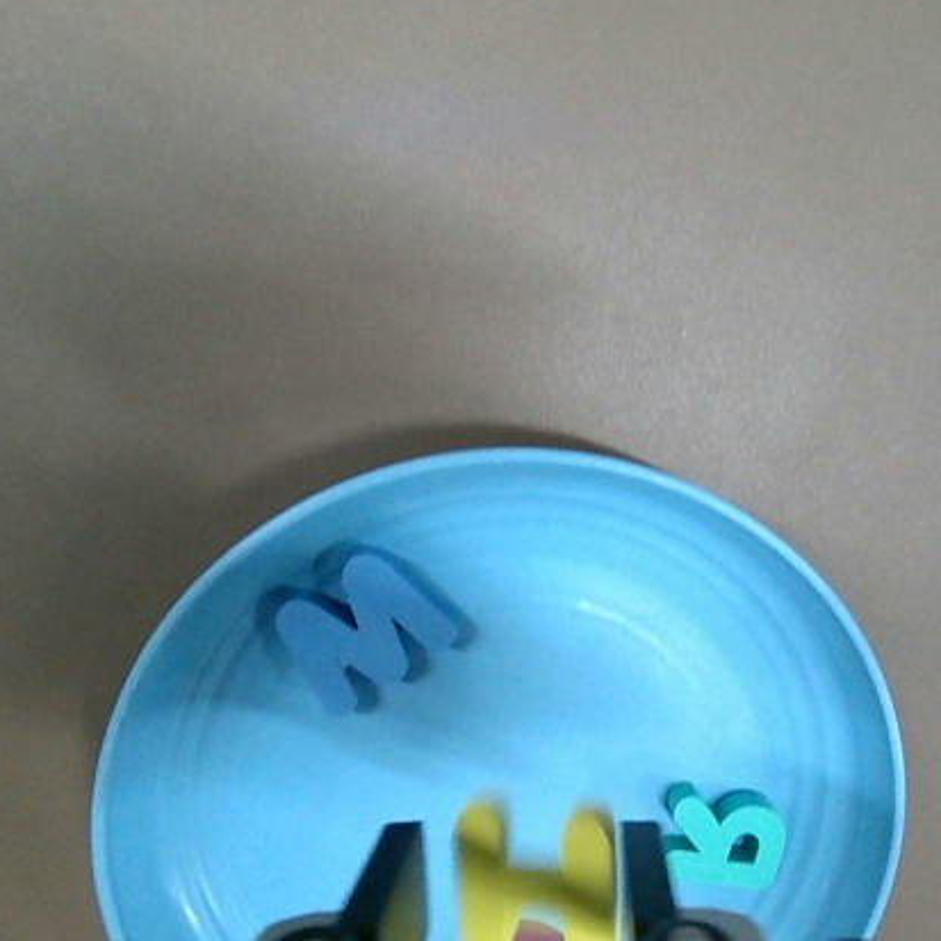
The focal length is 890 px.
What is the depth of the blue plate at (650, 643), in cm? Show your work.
Actual size ≈ 18.9 cm
Edge pixels: (99, 767), (901, 767)
Apparent size = 901 - 99 = 802 px
Depth = focal length × actual size / apparent size = 890 × 18.9 / 802 = 21.0 cm
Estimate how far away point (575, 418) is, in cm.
21.7
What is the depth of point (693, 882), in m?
0.245
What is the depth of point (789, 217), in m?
0.213
